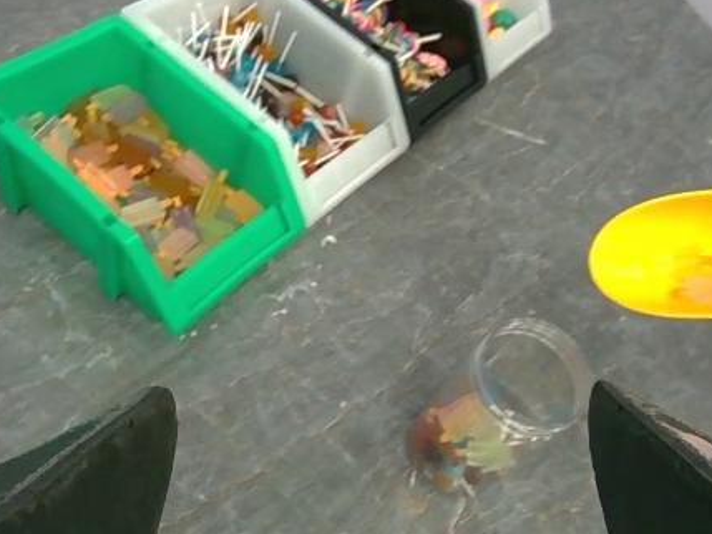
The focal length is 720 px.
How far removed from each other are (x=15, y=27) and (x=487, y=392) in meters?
0.45

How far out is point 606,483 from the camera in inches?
5.14

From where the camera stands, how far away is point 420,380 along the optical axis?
1.562 feet

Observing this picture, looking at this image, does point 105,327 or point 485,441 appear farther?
point 105,327

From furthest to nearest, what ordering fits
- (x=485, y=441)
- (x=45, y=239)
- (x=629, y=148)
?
(x=629, y=148) → (x=45, y=239) → (x=485, y=441)

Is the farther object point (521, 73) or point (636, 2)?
point (636, 2)

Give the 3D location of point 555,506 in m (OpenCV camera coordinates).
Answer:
(0.128, 0.155, 0.448)

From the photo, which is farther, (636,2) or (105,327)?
(636,2)

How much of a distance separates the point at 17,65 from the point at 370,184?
252mm

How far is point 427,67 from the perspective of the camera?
61.1 cm

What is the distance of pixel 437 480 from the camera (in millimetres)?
430

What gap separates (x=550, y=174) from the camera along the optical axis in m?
0.62

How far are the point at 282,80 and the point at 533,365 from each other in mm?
307

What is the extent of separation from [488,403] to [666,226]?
122 mm

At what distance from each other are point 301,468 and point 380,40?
0.37 m

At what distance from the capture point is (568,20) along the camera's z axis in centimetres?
76.6

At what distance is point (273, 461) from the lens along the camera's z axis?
1.378 feet

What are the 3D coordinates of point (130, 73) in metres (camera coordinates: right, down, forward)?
(-0.151, -0.129, 0.497)

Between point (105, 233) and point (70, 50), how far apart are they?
135 millimetres

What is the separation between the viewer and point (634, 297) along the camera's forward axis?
1.063 feet

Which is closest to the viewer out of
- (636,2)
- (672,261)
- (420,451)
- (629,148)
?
(672,261)

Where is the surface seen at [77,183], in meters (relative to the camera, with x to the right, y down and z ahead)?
(-0.151, -0.045, 0.401)

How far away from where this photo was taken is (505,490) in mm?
446
